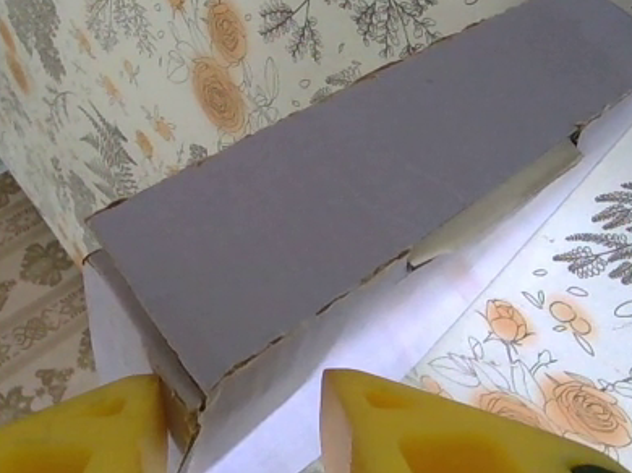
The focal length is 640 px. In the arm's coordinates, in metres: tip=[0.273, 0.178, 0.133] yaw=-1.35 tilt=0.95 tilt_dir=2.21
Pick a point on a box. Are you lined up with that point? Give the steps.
Box: at (349, 227)
Where the gripper would land if it went straight down: (280, 376)
Gap right in the image ≈ -0.005 m (measured parallel to the ground, though from here the point appears right of the landing spot)
Gap up in the image ≈ 0.018 m
Image right, in the arm's axes = (cos(yaw), sin(yaw)) = (cos(-1.35), sin(-1.35)) = (0.219, -0.976)
Image up, in the arm's axes = (-sin(yaw), cos(yaw)) = (0.976, 0.219)
Move = gap right * image right + gap up * image up = -0.005 * (0.219, -0.976) + 0.018 * (0.976, 0.219) = (0.016, 0.009) m
New position = tip + move = (0.273, 0.178) + (0.016, 0.009) = (0.289, 0.187) m
Distance to move = sqrt(0.016^2 + 0.009^2) = 0.018 m
Lined up (within 0.02 m)? 0.018 < 0.02, so yes
